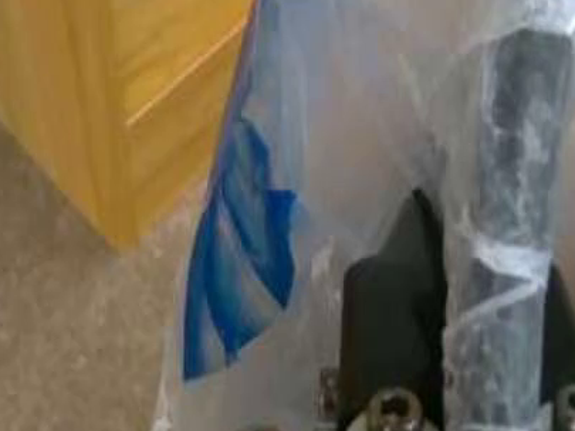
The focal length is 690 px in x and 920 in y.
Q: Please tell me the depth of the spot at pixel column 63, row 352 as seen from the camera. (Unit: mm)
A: 466 mm
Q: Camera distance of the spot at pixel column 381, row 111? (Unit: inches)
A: 5.3 in
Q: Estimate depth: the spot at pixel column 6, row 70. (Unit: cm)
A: 48.6 cm
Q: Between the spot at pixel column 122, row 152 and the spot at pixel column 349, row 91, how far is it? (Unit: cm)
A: 32.9 cm
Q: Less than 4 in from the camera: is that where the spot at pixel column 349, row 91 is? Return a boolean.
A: False
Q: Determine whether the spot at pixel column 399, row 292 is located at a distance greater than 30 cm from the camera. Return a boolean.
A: False
